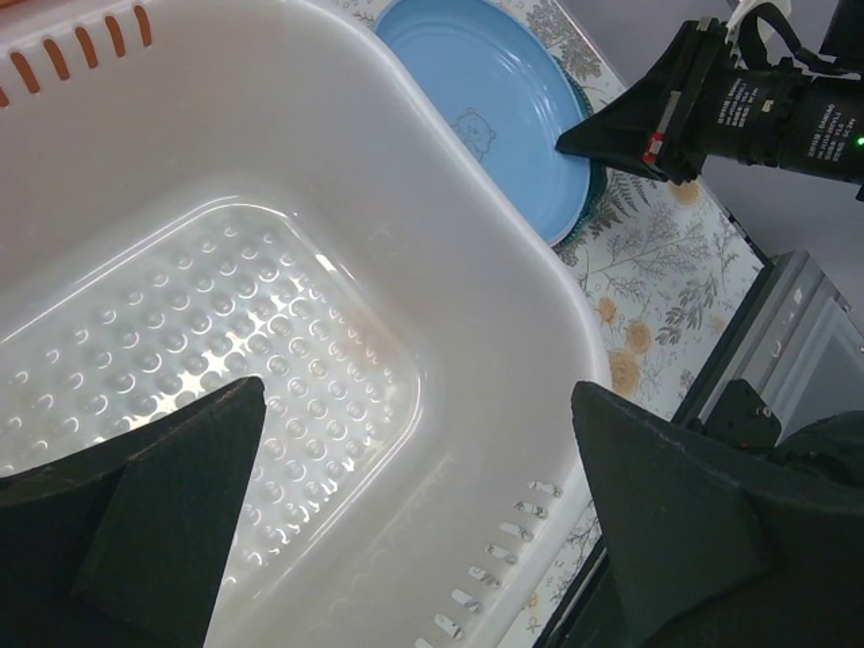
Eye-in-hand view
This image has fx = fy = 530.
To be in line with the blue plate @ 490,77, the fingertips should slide 5.3 centimetres right.
